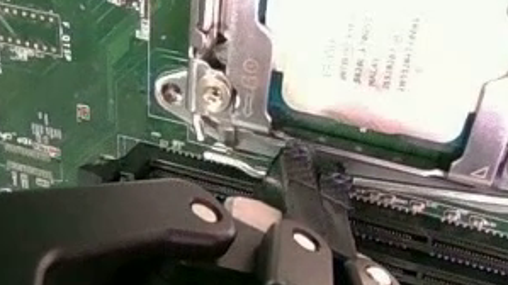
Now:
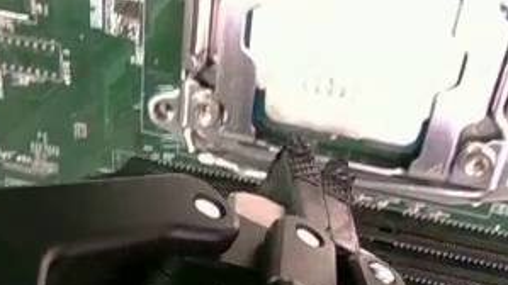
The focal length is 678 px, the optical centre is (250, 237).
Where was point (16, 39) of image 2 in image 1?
[12, 9]
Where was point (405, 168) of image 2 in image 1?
[444, 169]
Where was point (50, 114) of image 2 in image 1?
[51, 93]
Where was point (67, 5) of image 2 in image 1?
out of view
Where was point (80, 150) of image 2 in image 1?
[83, 133]
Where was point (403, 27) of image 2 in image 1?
[447, 2]
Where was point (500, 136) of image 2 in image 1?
out of view
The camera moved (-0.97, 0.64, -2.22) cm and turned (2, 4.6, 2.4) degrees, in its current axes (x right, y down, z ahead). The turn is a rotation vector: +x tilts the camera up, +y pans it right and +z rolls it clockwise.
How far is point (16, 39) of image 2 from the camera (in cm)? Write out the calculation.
Match in image 1: (12, 9)
Lens distortion: small
With the camera's turn undone = (12, 9) rotated by (-2, -4.6, -2.4) degrees = (-57, 40)
Disparity in x = -57 - 16 = -73 px
Pixels from centre = -57 - 250 = -307 px
Depth = (focal length × move right - pixels from centre × move ahead) / disparity = (678 × (-0.97) - (-307) × (-2.22)) / (-73) = (-657.66 - 681.54) / (-73) = -1339.2 / (-73) = 18.3 cm
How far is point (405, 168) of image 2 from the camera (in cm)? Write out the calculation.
Match in image 1: (444, 169)
Lens distortion: small
With the camera's turn undone = (444, 169) rotated by (-2, -4.6, -2.4) degrees = (383, 187)
Disparity in x = 383 - 405 = -22 px
Pixels from centre = 383 - 250 = 133 px
Depth = (focal length × move right - pixels from centre × move ahead) / disparity = (678 × (-0.97) - 133 × (-2.22)) / (-22) = (-657.66 - (-295.26)) / (-22) = -362.4 / (-22) = 16.5 cm
